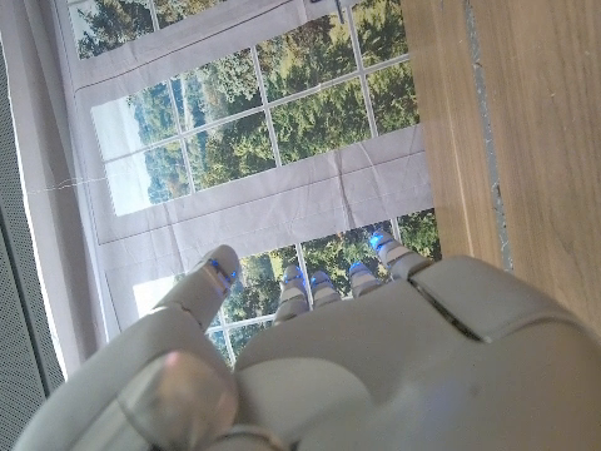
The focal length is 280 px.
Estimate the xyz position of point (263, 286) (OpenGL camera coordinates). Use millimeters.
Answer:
(-75, -117, -588)

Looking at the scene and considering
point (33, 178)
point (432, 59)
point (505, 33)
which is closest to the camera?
point (505, 33)

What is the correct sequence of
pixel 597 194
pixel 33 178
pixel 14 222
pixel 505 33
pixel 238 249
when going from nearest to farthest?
pixel 597 194 → pixel 505 33 → pixel 238 249 → pixel 33 178 → pixel 14 222

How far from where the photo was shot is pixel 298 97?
56.3cm

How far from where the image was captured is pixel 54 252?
2.171ft

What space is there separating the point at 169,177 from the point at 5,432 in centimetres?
113.1

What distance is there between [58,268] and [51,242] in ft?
0.181

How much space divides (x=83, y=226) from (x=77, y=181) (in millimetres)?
95

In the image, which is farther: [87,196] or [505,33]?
[87,196]

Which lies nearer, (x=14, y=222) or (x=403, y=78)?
(x=403, y=78)

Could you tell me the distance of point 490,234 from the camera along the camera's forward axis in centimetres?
28.7

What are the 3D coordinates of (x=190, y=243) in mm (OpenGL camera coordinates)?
(-233, -37, -620)

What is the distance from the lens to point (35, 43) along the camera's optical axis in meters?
0.687

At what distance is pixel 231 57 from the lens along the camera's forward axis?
1.940 ft

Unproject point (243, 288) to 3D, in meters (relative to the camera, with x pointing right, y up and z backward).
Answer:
(-0.117, -0.123, -0.597)

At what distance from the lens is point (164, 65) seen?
24.65 inches

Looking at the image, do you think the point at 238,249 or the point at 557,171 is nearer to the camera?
the point at 557,171

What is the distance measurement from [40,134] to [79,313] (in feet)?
1.245

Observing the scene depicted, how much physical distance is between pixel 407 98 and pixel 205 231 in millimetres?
471

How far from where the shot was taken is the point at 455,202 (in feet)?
1.270

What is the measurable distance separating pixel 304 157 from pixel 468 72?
1.081 ft

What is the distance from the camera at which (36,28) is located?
27.05 inches

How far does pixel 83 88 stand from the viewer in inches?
26.43
